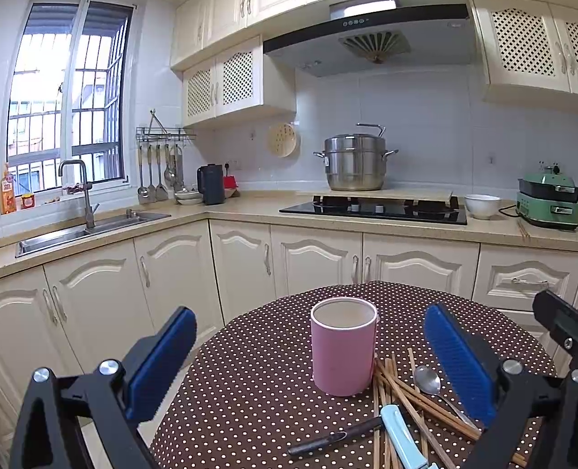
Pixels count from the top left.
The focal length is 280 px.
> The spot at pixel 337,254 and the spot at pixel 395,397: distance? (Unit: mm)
791 mm
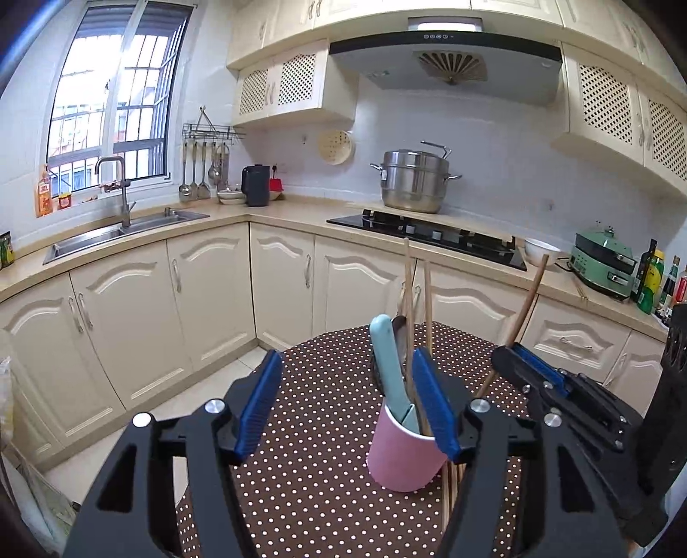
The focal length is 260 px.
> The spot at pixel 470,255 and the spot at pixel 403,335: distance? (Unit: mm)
665 mm
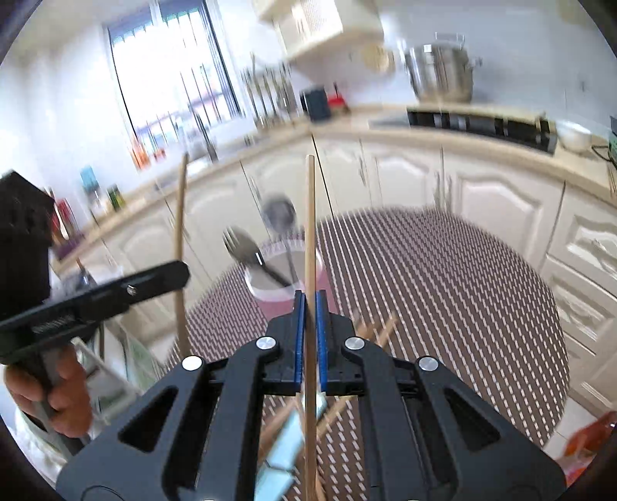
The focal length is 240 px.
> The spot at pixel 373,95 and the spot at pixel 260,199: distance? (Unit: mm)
1051 mm
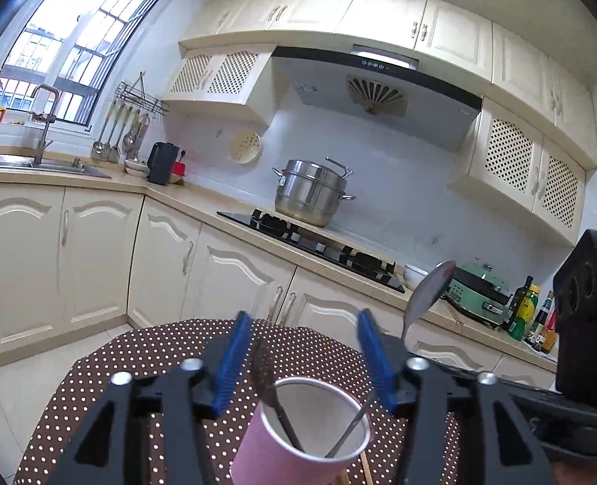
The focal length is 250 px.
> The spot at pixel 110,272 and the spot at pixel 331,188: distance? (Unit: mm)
1085 mm
